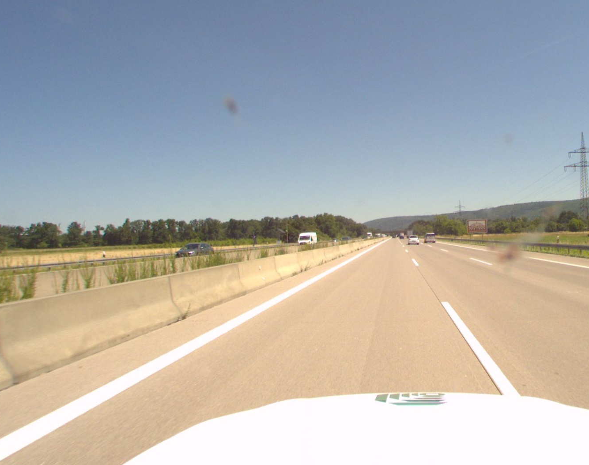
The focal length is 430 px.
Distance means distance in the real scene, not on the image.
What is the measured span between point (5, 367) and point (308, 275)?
40.0 feet

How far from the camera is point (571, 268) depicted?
625 inches

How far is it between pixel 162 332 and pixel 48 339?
6.10 ft

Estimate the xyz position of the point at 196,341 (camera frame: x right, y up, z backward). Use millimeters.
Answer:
(-1327, -1590, -6895)

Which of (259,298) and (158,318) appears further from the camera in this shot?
(259,298)

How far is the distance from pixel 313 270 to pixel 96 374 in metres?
14.5

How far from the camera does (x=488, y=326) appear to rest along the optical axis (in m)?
6.59

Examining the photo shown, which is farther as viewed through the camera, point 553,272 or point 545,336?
point 553,272

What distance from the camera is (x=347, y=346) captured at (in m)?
5.93

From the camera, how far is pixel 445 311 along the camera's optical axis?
8107 mm

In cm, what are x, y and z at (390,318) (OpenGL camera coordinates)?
(178, -156, -769)

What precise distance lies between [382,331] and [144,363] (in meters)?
3.23

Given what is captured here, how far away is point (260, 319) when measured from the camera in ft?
27.6

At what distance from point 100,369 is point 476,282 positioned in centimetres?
1051

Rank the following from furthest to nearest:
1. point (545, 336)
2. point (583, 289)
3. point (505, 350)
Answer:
point (583, 289) > point (545, 336) > point (505, 350)

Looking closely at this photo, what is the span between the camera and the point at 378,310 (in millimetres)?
8579

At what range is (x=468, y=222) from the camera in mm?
71529

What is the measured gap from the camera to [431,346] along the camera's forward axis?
558 cm

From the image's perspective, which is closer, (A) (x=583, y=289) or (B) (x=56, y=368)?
(B) (x=56, y=368)

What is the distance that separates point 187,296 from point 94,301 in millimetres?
2573

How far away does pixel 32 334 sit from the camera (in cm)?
595

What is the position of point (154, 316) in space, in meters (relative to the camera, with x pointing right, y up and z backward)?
(-2.25, -1.43, -8.21)

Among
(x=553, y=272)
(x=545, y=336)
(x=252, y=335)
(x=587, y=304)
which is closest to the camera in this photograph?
(x=545, y=336)
